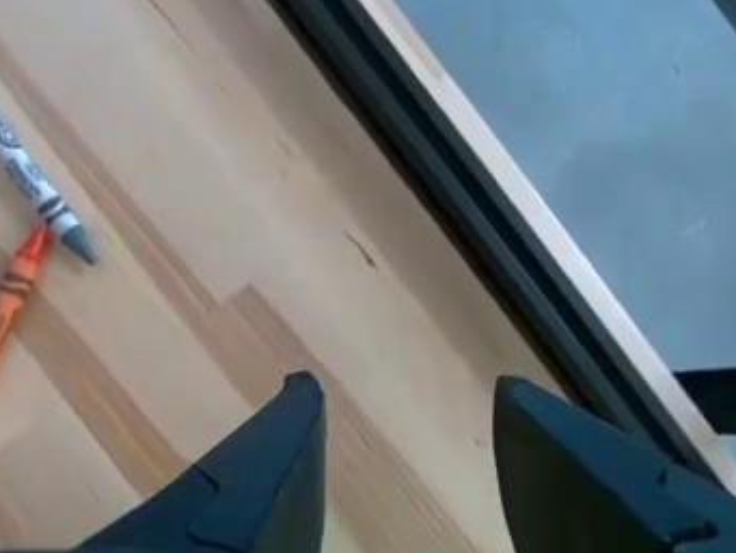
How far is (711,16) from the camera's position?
1.53 metres

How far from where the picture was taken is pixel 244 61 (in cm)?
25.8

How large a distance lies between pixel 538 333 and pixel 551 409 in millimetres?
176

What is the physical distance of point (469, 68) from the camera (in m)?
1.32

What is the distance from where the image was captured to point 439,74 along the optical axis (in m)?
0.28

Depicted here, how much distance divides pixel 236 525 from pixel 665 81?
1.58 m

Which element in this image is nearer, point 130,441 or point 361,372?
point 130,441

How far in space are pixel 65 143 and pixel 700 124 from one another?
1.48 m

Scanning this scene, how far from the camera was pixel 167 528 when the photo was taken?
0.06 metres

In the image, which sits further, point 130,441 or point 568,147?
point 568,147

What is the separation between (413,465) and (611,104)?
51.50 inches

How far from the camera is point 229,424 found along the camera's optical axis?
23.1cm

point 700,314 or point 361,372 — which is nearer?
point 361,372

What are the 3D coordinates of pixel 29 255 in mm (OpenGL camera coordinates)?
(-107, 6, -218)

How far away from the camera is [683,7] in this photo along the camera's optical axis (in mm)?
1512

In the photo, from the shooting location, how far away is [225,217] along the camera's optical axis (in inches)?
9.60

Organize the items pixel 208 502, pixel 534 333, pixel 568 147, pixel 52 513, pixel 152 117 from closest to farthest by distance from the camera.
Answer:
pixel 208 502 → pixel 52 513 → pixel 152 117 → pixel 534 333 → pixel 568 147

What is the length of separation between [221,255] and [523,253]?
0.11 meters

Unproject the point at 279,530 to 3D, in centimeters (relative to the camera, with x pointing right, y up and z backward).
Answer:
(-0.9, -2.4, -6.7)

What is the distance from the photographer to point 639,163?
1.39 metres

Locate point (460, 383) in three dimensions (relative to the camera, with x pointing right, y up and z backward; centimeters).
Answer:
(3.4, -3.9, -25.7)

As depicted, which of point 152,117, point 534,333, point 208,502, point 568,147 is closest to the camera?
point 208,502

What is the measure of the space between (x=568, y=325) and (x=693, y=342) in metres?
1.22
